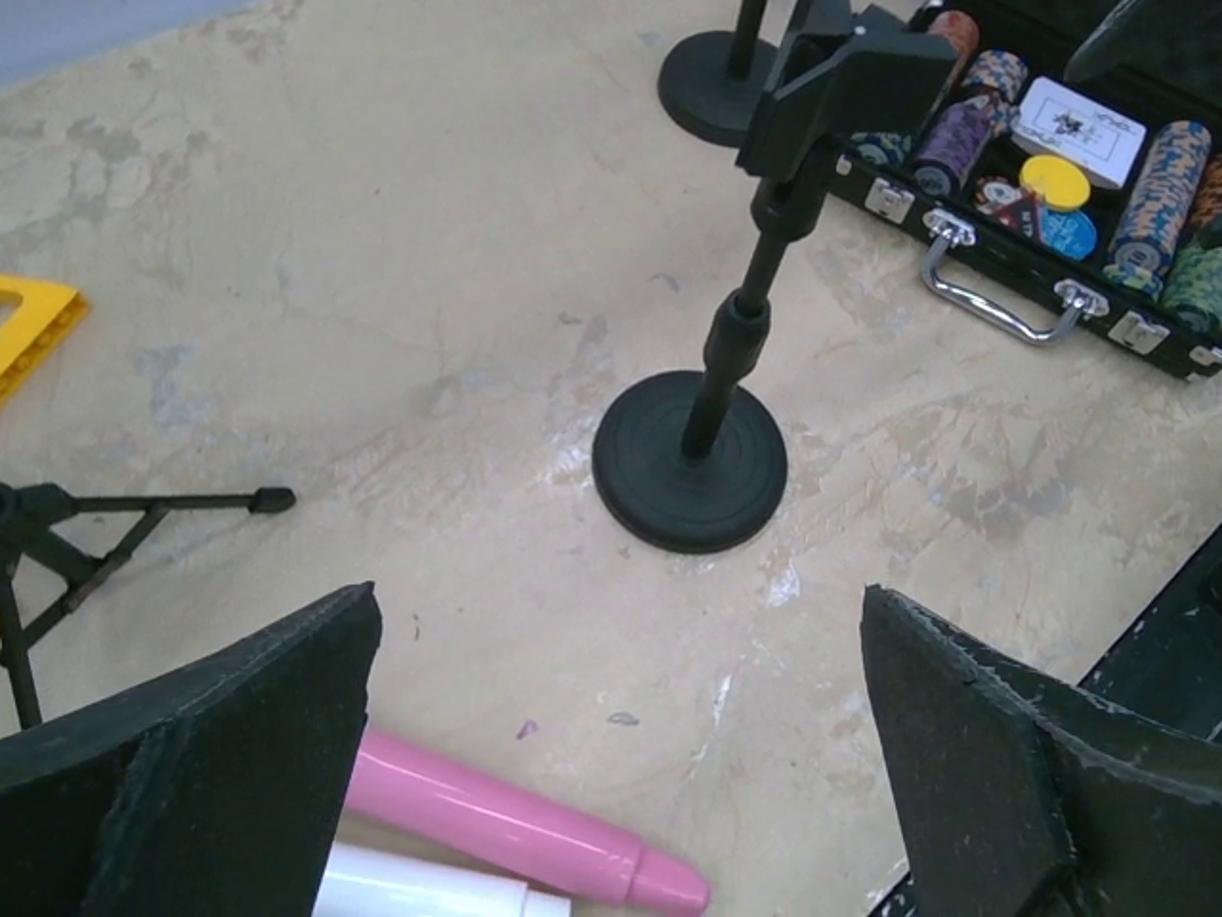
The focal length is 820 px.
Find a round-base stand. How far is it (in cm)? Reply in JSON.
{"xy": [694, 505], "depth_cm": 44.2}
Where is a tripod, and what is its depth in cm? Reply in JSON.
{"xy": [0, 516], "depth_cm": 31.3}
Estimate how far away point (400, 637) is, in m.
0.407
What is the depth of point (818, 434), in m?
0.490
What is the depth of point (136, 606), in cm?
39.7
